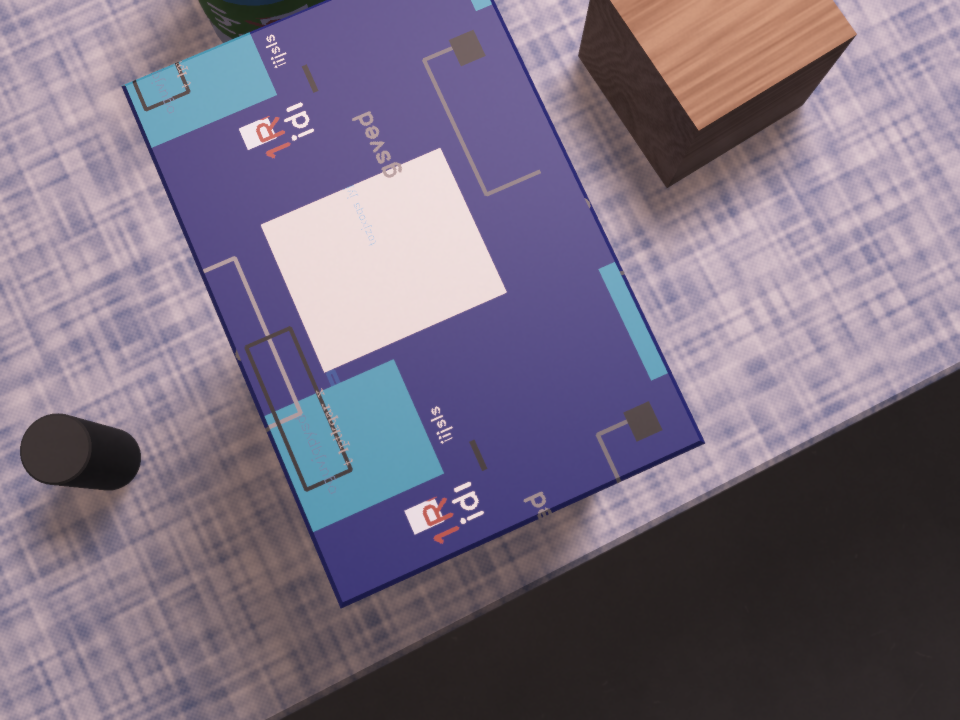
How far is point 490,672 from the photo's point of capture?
101.9cm

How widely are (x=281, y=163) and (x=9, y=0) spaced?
0.22 m

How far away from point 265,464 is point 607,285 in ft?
0.59

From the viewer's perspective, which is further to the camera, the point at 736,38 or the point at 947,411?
the point at 947,411

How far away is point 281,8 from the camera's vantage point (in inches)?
12.32

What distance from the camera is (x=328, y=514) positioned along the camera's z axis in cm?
17.5

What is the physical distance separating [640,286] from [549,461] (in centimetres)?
17.4

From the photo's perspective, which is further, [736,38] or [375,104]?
[736,38]

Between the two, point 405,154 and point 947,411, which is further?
point 947,411

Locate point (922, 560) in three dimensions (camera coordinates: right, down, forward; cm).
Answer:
(40.9, 18.5, 103.4)

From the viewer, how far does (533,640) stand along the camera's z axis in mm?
1023

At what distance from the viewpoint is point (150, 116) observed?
0.604 ft

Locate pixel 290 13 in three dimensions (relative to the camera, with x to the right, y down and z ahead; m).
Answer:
(-0.054, -0.098, 0.317)

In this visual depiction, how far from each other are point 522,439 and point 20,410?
21.5 centimetres

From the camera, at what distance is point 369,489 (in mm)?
175

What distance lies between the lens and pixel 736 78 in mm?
298

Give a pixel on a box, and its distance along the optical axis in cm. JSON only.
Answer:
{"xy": [408, 279], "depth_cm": 18.0}

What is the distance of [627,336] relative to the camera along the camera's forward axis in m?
0.18
